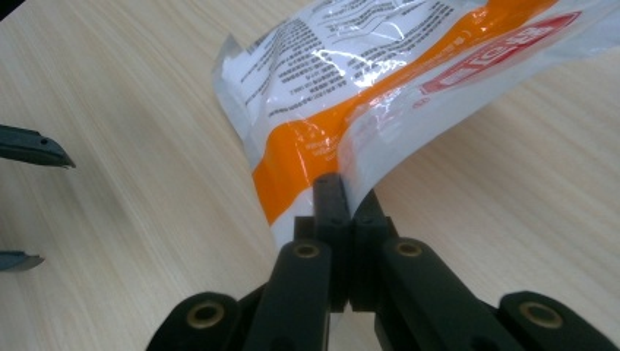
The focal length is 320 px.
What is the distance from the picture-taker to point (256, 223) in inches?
7.64

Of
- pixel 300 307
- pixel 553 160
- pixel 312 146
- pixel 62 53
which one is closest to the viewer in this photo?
pixel 300 307

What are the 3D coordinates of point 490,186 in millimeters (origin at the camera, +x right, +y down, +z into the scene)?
(96, 6, 167)

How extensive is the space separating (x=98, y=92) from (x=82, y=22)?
0.083 m

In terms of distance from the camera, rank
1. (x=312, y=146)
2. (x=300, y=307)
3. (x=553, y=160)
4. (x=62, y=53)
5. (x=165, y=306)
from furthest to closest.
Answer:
(x=62, y=53), (x=165, y=306), (x=553, y=160), (x=312, y=146), (x=300, y=307)

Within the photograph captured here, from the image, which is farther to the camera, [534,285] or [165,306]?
[165,306]

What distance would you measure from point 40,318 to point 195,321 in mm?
236

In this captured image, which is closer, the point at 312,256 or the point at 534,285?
the point at 312,256

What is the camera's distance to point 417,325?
0.053 m

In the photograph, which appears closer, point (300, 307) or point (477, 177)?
point (300, 307)

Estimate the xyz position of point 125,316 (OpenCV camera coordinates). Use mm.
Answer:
(-115, 89, 197)

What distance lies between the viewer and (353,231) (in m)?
0.080

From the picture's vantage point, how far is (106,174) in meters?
0.232

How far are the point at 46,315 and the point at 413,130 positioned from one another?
0.853 feet

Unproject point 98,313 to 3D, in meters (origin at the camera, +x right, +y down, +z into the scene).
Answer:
(-0.135, 0.089, 0.202)

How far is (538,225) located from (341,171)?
4.51 inches

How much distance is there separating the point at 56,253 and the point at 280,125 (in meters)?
0.195

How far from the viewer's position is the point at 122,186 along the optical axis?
22.5 cm

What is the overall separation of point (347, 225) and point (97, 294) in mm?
206

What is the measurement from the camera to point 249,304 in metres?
0.062

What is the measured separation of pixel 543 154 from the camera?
16.5cm

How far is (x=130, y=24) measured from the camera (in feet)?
0.883

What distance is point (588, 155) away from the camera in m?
0.160
